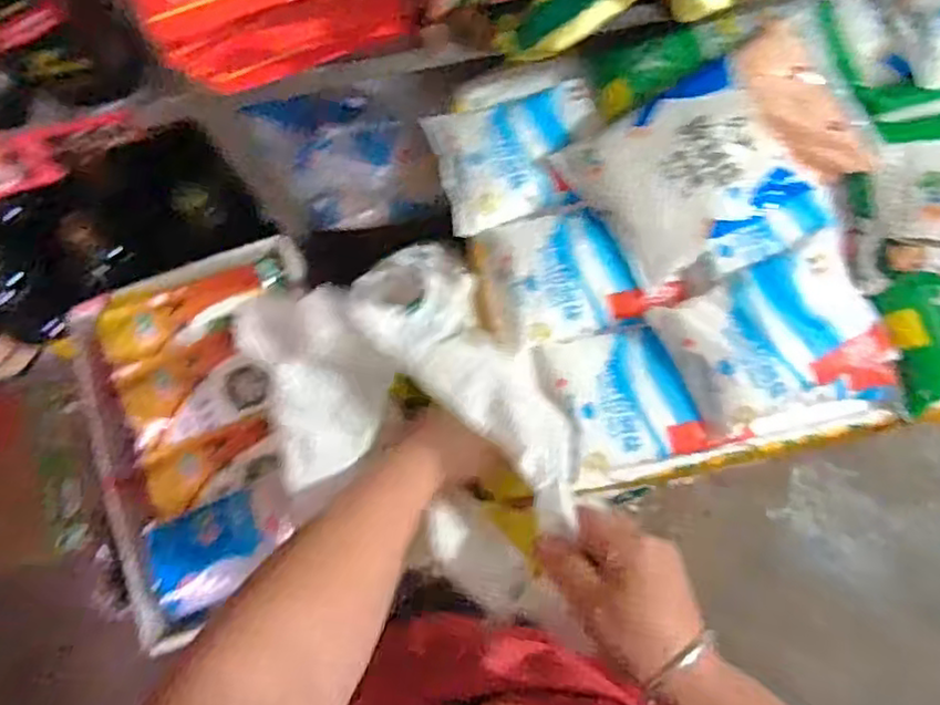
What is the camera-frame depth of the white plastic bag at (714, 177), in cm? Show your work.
Edge pixels: (637, 286), (818, 173)
Real span parallel to the image plane ~ 17.6 cm
Span in pixels = sqrt((818 - 637)**2 + (286 - 173)**2) = 213 px
Focal length ~ 730 px
Depth = focal length * real span / span in pixels = 730 * 17.6 / 213 = 60.3 cm
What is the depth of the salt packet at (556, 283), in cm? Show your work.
Edge pixels: (479, 307), (630, 265)
Real span parallel to the image plane ~ 13.5 cm
Span in pixels = sqrt((630 - 479)**2 + (307 - 265)**2) = 157 px
Depth = focal length * real span / span in pixels = 730 * 13.5 / 157 = 62.8 cm
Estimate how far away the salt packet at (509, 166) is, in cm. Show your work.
Edge pixels: (438, 167), (596, 119)
Real span parallel to the image plane ~ 14.9 cm
Span in pixels = sqrt((596 - 438)**2 + (167 - 119)**2) = 165 px
Depth = focal length * real span / span in pixels = 730 * 14.9 / 165 = 65.9 cm
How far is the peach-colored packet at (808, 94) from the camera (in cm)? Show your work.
Edge pixels: (765, 25), (865, 172)
Real span parallel to the image plane ~ 14.4 cm
Span in pixels = sqrt((865 - 765)**2 + (172 - 25)**2) = 178 px
Depth = focal length * real span / span in pixels = 730 * 14.4 / 178 = 59.1 cm
